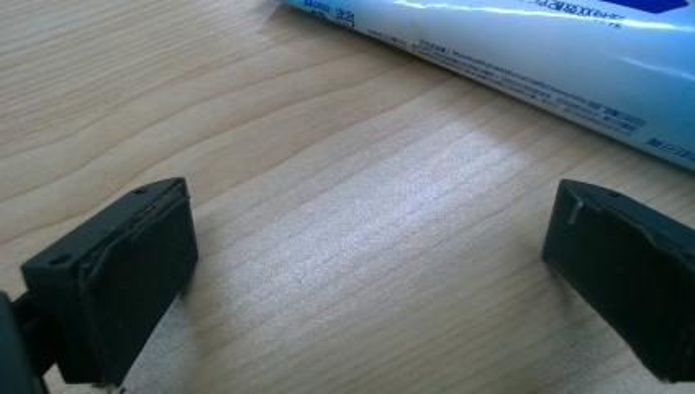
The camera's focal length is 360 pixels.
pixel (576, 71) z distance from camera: 3.8 inches.
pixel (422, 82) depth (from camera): 4.8 inches.
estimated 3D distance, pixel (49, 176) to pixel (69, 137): 0.5 inches.
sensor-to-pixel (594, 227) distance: 2.7 inches.
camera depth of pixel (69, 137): 4.3 inches.
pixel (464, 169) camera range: 4.3 inches.
